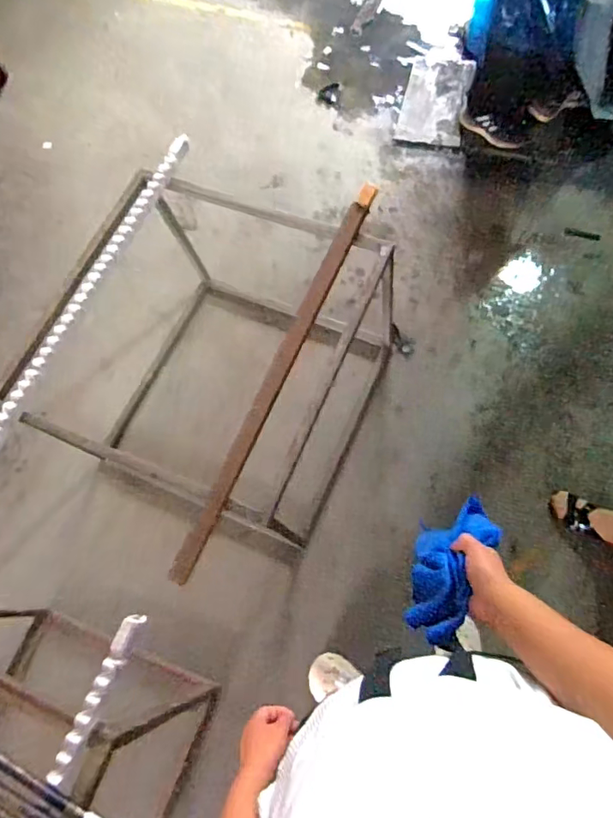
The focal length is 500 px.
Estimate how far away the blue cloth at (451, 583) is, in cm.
65.6
